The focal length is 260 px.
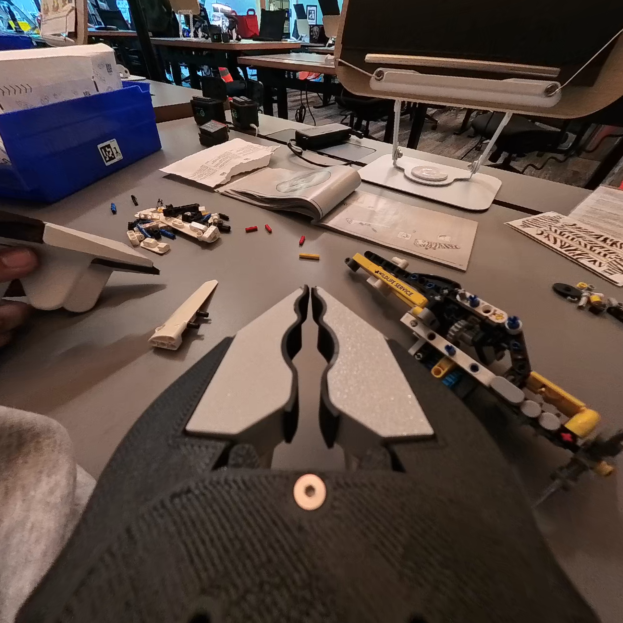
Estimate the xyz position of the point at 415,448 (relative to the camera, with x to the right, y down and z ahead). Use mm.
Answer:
(24, 32, 61)

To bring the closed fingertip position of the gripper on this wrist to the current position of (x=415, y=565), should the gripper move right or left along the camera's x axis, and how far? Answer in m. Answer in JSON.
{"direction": "right", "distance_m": 0.017}

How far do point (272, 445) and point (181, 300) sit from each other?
21.3cm

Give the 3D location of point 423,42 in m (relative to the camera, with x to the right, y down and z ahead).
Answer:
(0.133, -0.322, 0.312)

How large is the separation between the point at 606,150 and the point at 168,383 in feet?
14.105

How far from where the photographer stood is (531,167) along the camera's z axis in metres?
2.512

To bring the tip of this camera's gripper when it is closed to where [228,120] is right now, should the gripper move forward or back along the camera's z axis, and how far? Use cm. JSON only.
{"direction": "forward", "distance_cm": 56.6}

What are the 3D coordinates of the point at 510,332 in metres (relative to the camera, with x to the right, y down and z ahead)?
(0.116, 0.012, 0.152)

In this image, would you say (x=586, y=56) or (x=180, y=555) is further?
(x=586, y=56)

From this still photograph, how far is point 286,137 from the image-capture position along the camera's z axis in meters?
0.625

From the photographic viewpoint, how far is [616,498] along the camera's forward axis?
5.92 inches

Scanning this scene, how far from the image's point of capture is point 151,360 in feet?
0.670

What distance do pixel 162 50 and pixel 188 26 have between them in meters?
0.364

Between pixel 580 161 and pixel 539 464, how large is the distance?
13.207 feet

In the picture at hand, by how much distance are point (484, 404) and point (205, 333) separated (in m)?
0.223

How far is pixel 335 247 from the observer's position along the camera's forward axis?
1.041ft

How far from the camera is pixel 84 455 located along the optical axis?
0.158 m

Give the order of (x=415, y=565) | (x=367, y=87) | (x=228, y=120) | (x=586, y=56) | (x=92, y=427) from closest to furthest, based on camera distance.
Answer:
(x=415, y=565)
(x=92, y=427)
(x=586, y=56)
(x=367, y=87)
(x=228, y=120)

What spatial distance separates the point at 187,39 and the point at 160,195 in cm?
272.6

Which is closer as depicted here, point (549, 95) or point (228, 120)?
point (549, 95)

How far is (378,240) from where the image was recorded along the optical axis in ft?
1.068

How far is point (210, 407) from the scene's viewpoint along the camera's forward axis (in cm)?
7.0

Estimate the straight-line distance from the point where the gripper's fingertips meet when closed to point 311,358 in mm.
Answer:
77

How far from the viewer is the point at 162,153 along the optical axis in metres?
0.520

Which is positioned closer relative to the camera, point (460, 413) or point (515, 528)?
point (515, 528)

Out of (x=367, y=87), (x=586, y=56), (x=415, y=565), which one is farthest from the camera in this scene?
(x=367, y=87)

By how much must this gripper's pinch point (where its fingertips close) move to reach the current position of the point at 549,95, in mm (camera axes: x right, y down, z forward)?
(258, -220, 131)
